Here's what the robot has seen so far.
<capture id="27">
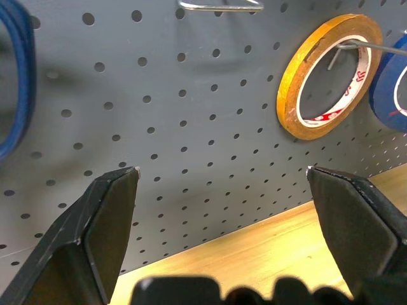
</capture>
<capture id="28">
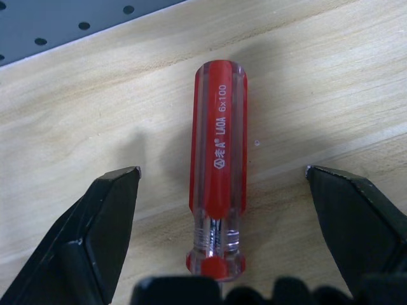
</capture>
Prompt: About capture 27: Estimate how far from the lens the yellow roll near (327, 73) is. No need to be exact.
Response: The z-distance from the camera to the yellow roll near (327, 73) is 213 millimeters.

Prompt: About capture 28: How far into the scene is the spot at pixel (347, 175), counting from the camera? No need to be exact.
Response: From where the picture was taken, the spot at pixel (347, 175) is about 82 millimeters away.

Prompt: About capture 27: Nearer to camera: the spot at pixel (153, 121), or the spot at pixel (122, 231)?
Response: Of the spot at pixel (153, 121) and the spot at pixel (122, 231), the lower depth value goes to the spot at pixel (122, 231).

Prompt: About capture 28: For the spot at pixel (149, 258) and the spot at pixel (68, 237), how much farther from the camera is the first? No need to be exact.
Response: Seen from the camera, the spot at pixel (149, 258) lies further off than the spot at pixel (68, 237) by about 52 millimeters.

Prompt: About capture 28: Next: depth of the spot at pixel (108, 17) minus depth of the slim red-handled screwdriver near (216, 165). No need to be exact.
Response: Along the depth axis, the spot at pixel (108, 17) lies beyond the slim red-handled screwdriver near (216, 165) by 35 millimeters.

